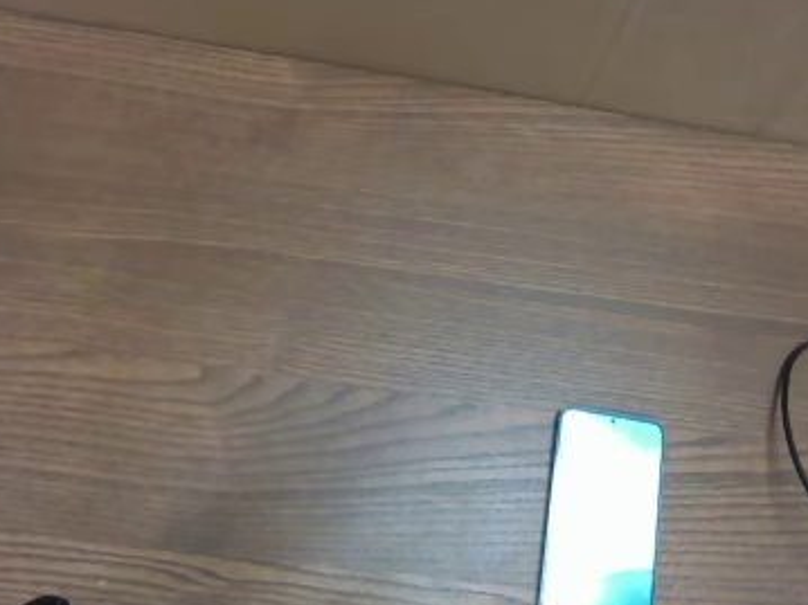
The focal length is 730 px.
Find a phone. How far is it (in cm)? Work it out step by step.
Location: (604, 498)
Edges: (548, 527), (655, 538)
Span in the image = sqrt((655 - 548)^2 + (538 - 527)^2) = 108 px
True span: about 7.3 cm
Distance from the camera = focal length * true span / span in the image = 730 * 7.3 / 108 = 49.3 cm
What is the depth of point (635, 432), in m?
0.507
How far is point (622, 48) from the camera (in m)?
0.525
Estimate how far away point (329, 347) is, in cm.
50.7
